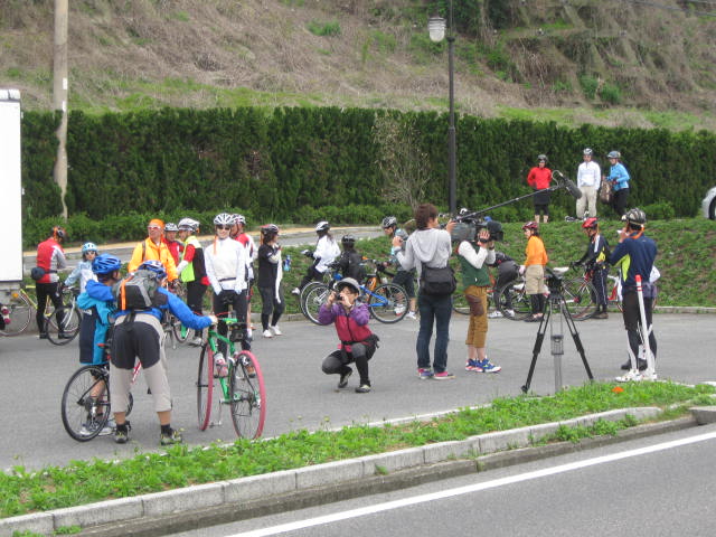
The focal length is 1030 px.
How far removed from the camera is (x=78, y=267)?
51.7 ft

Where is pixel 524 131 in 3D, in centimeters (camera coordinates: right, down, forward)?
(510, -420, 3159)

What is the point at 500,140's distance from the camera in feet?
103

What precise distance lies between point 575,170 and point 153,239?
20791 mm

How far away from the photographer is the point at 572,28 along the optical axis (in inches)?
2089

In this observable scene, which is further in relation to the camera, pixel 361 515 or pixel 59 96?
pixel 59 96

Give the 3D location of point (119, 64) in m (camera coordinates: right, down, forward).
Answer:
(-8.20, -7.01, 35.34)

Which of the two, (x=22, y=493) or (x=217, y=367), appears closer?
(x=22, y=493)

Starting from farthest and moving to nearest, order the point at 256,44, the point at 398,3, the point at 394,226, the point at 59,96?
the point at 398,3 > the point at 256,44 > the point at 59,96 > the point at 394,226

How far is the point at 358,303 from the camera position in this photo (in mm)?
11891

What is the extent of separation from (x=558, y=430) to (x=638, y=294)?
3.44 m

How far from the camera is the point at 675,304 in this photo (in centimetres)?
2083

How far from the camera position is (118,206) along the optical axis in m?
25.1

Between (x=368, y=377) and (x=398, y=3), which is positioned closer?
(x=368, y=377)

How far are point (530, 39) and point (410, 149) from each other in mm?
25374

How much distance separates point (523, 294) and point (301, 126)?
10861mm

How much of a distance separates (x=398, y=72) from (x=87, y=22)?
46.1ft

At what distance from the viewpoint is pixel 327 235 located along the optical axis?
61.4 ft

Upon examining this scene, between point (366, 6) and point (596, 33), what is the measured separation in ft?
39.5

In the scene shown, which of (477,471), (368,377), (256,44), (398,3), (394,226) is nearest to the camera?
(477,471)

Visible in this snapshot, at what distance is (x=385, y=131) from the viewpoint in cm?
2925

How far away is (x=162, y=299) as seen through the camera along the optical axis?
881cm

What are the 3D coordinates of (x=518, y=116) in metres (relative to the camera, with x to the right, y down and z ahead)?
(5.95, -5.62, 38.19)
